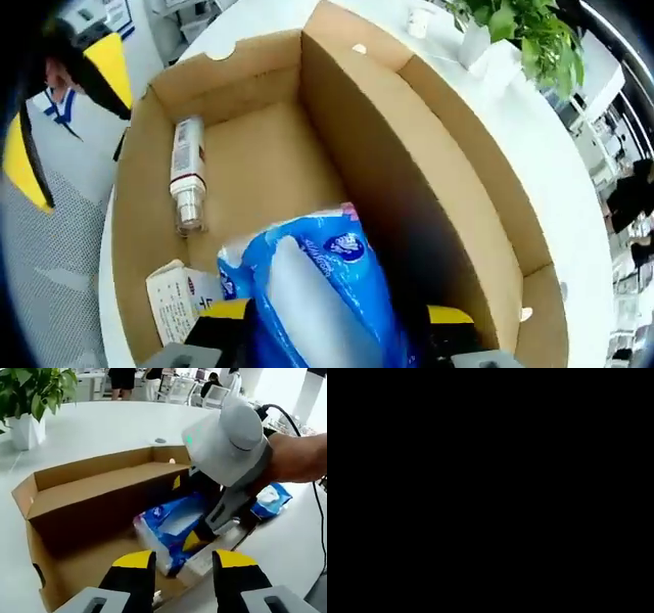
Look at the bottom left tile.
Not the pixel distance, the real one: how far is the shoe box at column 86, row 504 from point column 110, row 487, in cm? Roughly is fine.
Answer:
5 cm
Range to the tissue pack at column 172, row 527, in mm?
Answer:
228 mm
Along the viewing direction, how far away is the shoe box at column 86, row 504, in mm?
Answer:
205 mm
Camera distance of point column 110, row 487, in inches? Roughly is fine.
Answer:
9 in
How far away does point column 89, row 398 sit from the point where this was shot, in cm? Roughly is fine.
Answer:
250 cm
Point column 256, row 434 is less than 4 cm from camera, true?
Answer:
Nope
